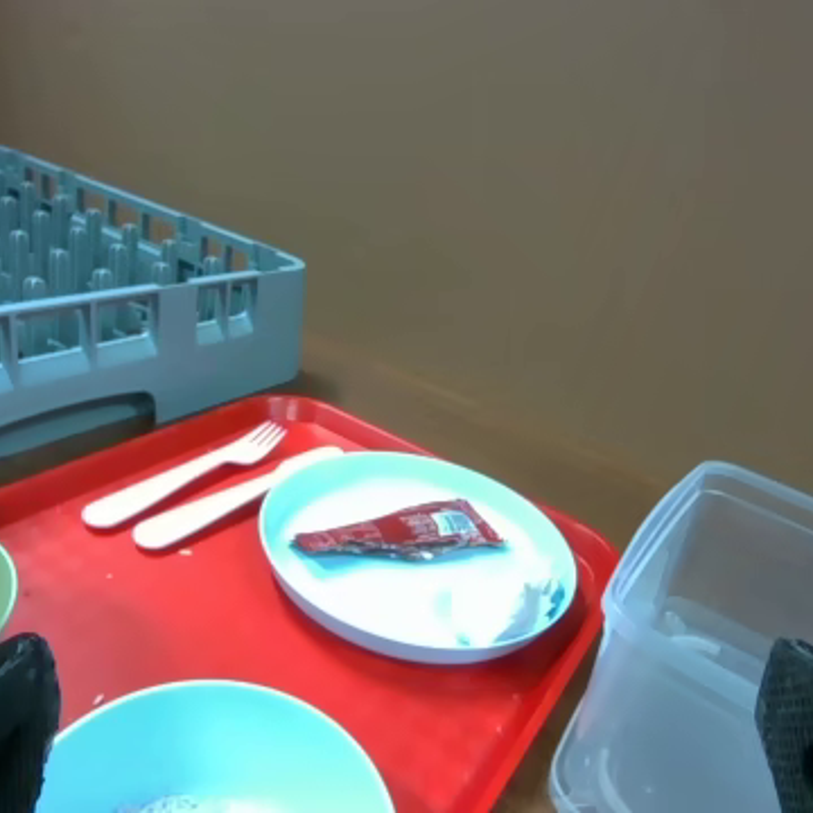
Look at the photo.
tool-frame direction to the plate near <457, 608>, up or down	Down
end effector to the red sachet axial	29.8 centimeters
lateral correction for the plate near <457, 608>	Right
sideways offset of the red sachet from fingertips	Right by 1.2 centimeters
